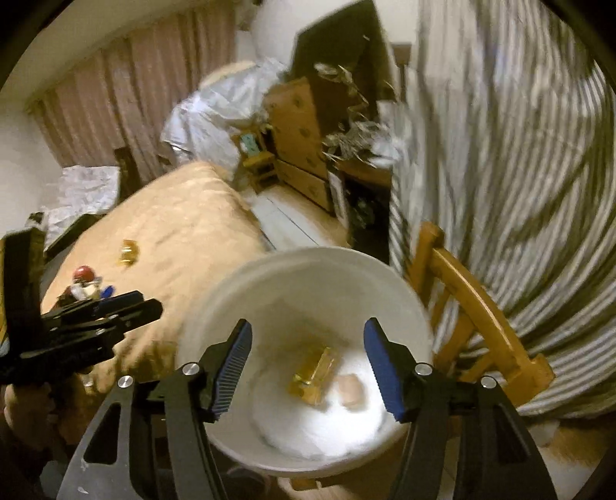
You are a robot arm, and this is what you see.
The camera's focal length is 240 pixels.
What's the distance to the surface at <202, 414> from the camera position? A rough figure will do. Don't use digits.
sixty-three millimetres
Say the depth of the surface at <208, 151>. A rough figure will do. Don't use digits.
one thousand seven hundred thirty-nine millimetres
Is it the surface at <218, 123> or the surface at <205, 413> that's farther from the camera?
the surface at <218, 123>
